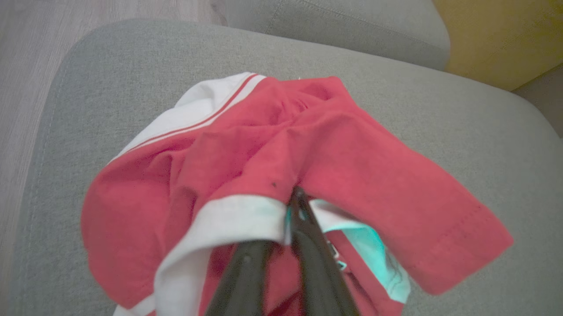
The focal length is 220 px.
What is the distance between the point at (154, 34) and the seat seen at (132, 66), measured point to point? 5.7 centimetres
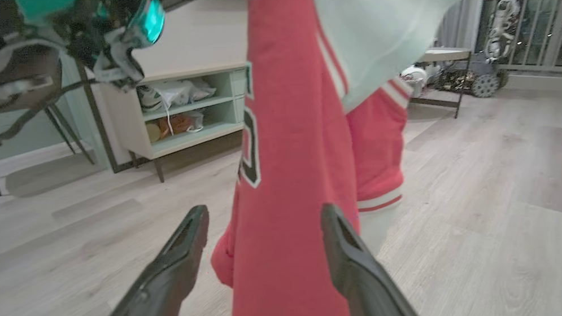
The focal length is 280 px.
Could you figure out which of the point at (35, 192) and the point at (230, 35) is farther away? the point at (230, 35)
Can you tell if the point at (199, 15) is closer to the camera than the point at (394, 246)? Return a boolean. false
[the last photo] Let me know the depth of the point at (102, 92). 143.3 centimetres
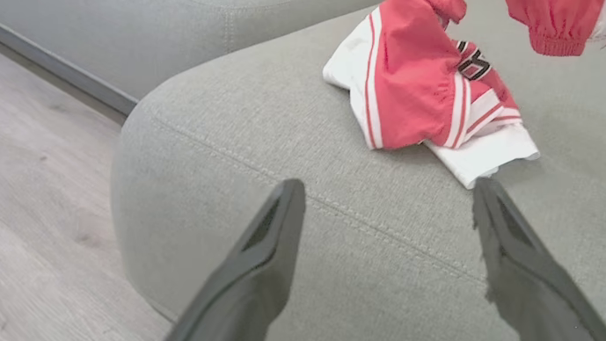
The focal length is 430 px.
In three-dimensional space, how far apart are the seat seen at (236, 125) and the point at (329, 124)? 8.1 centimetres
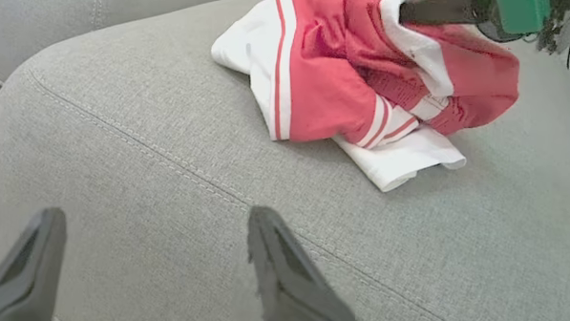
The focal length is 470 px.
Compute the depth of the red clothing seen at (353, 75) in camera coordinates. 35.9 centimetres
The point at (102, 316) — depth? 38.0 centimetres
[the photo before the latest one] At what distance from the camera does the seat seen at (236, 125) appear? 40.0 centimetres
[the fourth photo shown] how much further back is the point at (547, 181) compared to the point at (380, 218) 11.9 centimetres
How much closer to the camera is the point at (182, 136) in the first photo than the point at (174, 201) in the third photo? 28.5 centimetres
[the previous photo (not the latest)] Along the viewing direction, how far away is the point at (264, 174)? 36.8 centimetres
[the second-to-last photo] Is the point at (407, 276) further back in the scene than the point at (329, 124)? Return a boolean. false
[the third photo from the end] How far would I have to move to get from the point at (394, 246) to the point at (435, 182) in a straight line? 51.7 centimetres
